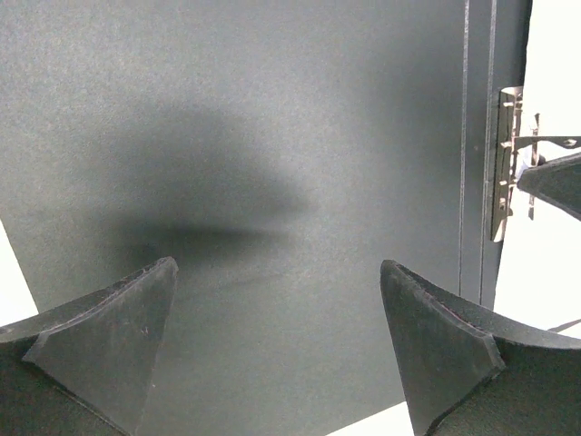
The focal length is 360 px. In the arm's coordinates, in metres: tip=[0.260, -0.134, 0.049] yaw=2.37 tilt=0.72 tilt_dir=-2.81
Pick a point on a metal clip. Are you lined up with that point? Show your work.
Metal clip: pixel (509, 143)
Where the gripper would land, going straight down: (254, 243)
Error right in the image ≈ 0.165 m
Error up in the image ≈ 0.048 m
Image right, in the arm's axes = (cos(yaw), sin(yaw)) = (cos(2.37), sin(2.37)) = (-0.717, 0.697)
Image up, in the arm's axes = (-sin(yaw), cos(yaw)) = (-0.697, -0.717)
Move = error right · image right + error up · image up = 0.165 · (-0.717, 0.697) + 0.048 · (-0.697, -0.717) = (-0.152, 0.081) m
Target = tip + move = (0.260, -0.134) + (-0.152, 0.081) = (0.108, -0.053) m
Distance to move = √((-0.152)² + 0.081²) = 0.172 m
Lined up (within 0.02 m)? 0.172 ≥ 0.02, so no
